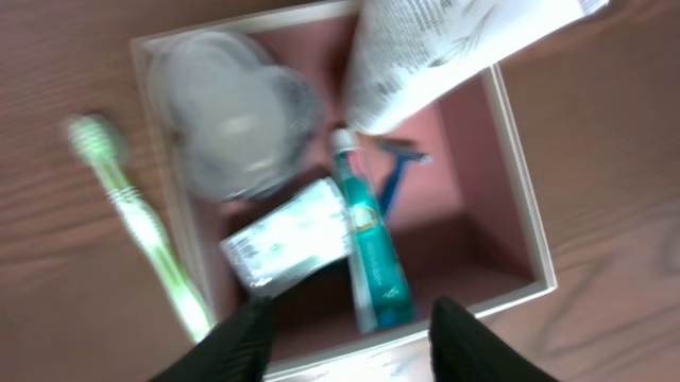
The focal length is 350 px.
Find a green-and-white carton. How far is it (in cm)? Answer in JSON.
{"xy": [289, 246], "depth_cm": 24.6}
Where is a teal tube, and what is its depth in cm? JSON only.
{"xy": [371, 244], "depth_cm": 22.6}
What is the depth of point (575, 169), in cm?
30.0
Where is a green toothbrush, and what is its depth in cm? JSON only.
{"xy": [143, 229], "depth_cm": 25.6}
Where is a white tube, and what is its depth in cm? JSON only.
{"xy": [446, 53], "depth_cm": 12.2}
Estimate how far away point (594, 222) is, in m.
0.30
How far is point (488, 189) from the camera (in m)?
0.24
